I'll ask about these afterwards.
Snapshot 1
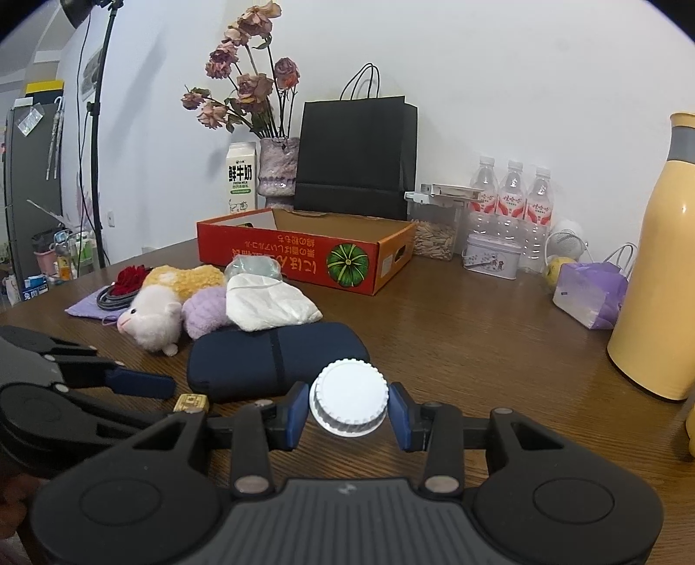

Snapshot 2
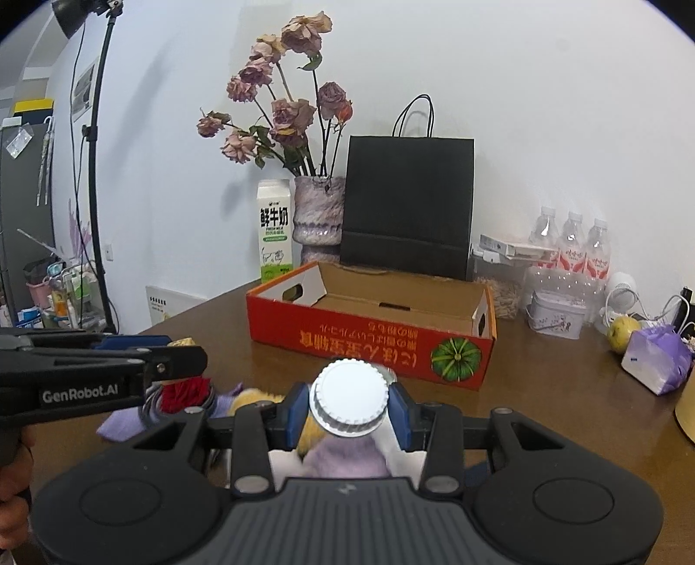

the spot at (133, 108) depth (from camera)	0.917 m
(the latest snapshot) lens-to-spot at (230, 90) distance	0.531 m
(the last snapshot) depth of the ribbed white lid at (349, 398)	0.138 m
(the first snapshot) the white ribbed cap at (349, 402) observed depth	0.137 m
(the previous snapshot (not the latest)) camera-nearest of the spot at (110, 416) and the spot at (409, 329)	the spot at (110, 416)
